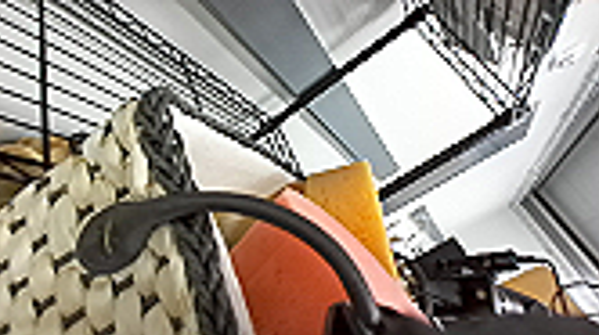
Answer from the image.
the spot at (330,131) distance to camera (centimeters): 108.3
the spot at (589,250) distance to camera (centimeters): 350.1
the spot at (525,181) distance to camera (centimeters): 317.4
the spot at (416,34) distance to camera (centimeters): 87.4
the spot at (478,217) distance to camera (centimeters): 393.6
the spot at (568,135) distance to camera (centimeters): 217.2
